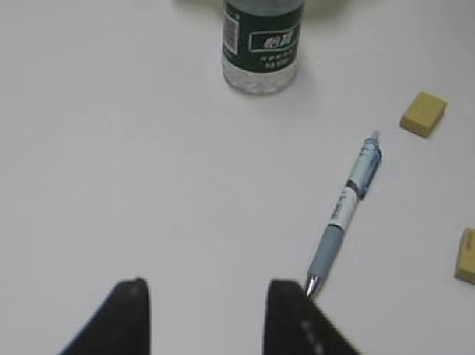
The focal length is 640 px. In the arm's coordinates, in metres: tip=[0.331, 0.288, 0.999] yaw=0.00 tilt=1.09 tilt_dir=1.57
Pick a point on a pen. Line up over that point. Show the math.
Pen: at (368, 159)
Spot straight below the gripper: below the picture
Offset right in the picture ~ 0.118 m
Offset up in the picture ~ 0.237 m
Picture right, in the arm's axes = (cos(yaw), sin(yaw)) = (cos(0.00), sin(0.00)) = (1.000, 0.000)
Picture up, in the arm's axes = (-sin(yaw), cos(yaw)) = (0.000, 1.000)
Move = offset right * picture right + offset up * picture up = 0.118 * (1.000, 0.000) + 0.237 * (0.000, 1.000) = (0.118, 0.237) m
New position = tip + move = (0.331, 0.288) + (0.118, 0.237) = (0.449, 0.525) m
Distance to move = sqrt(0.118**2 + 0.237**2) = 0.265 m
Lined up before the move (within 0.02 m)? 0.265 >= 0.02, so no
